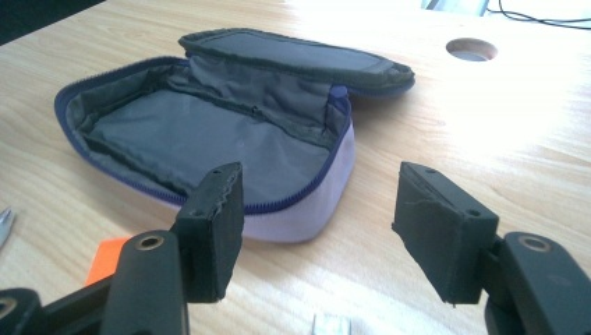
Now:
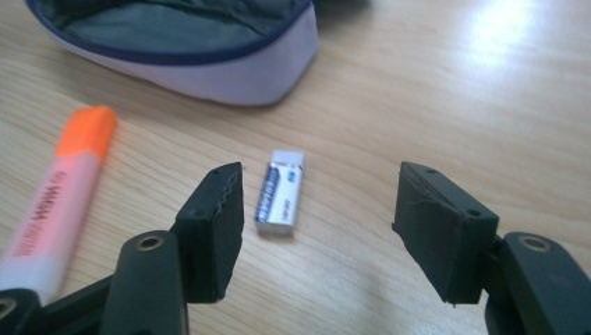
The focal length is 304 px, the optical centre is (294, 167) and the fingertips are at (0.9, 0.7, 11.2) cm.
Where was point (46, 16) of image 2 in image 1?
[74, 119]
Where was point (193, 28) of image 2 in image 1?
[221, 125]
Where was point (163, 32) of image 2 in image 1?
[191, 130]
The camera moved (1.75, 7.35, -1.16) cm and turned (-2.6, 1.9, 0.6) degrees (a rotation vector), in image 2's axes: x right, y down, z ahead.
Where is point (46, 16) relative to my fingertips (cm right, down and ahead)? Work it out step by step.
Same point in image 1: (74, 119)
Lens distortion: small
Without the rotation = (74, 119) rotated by (2.6, -1.9, -0.6) degrees = (56, 106)
Parallax in y = 106 - 16 = 90 px
Pixels from centre = 106 - 167 = -61 px
Depth = (focal length * move down - pixels from centre * move ahead) / parallax = (304 * 7.35 - (-61) * (-1.16)) / 90 = (2234.4 - 70.76) / 90 = 2163.64 / 90 = 24.0 cm
Right of the camera ~ -19.8 cm
Down from the camera ~ -12.0 cm
From the fingertips = (right, down, depth) - fingertips = (-19.8, -12.0, 24.0) - (0.9, 0.7, 11.2) = (-20.7, -12.7, 12.8) cm
If I closed now, would that point be between the fingertips? no
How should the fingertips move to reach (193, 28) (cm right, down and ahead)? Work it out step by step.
Same point in image 1: (221, 125)
Lens distortion: small
Without the rotation = (221, 125) rotated by (2.6, -1.9, -0.6) degrees = (209, 111)
Parallax in y = 111 - 28 = 83 px
Pixels from centre = 111 - 167 = -56 px
Depth = (focal length * move down - pixels from centre * move ahead) / parallax = (304 * 7.35 - (-56) * (-1.16)) / 83 = (2234.4 - 64.96) / 83 = 2169.44 / 83 = 26.1 cm
Right of the camera ~ -8.8 cm
Down from the camera ~ -11.9 cm
From the fingertips = (right, down, depth) - fingertips = (-8.8, -11.9, 26.1) - (0.9, 0.7, 11.2) = (-9.7, -12.6, 14.9) cm
If I closed now, would that point be between the fingertips? no
